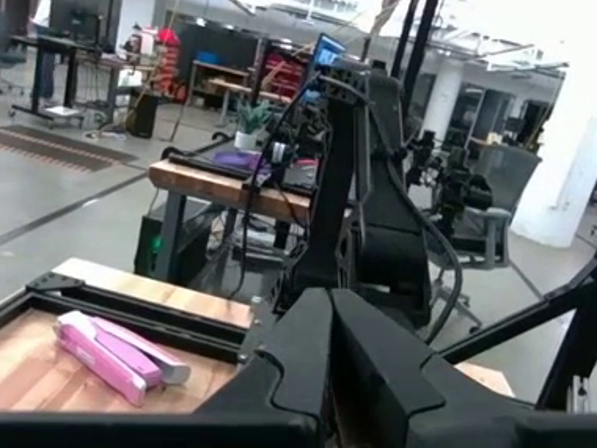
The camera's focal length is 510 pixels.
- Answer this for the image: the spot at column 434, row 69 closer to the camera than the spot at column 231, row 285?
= no
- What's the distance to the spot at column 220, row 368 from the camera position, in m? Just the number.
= 0.69
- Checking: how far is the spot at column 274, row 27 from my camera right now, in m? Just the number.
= 5.28
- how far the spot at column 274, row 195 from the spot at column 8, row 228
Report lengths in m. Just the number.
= 2.11
